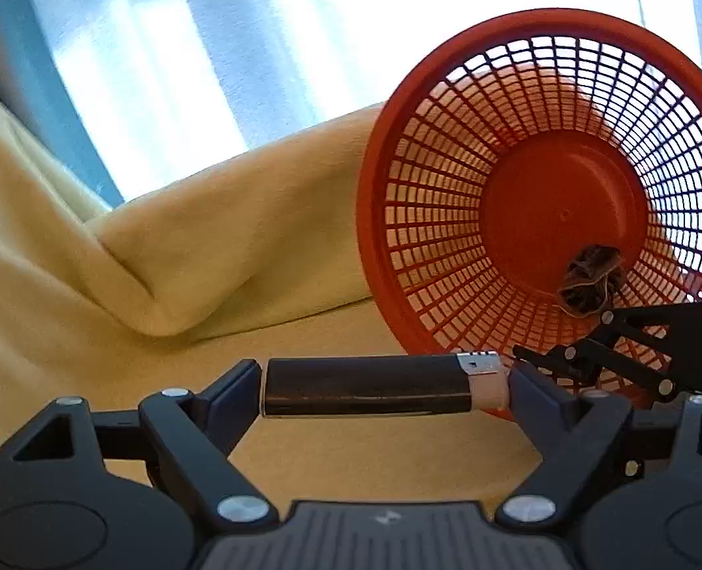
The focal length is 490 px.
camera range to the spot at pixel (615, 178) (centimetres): 32.2
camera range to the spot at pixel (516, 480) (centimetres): 25.8
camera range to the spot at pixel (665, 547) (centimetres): 4.7
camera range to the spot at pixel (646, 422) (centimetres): 8.2
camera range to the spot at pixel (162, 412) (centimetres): 9.3
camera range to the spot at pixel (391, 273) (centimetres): 25.9
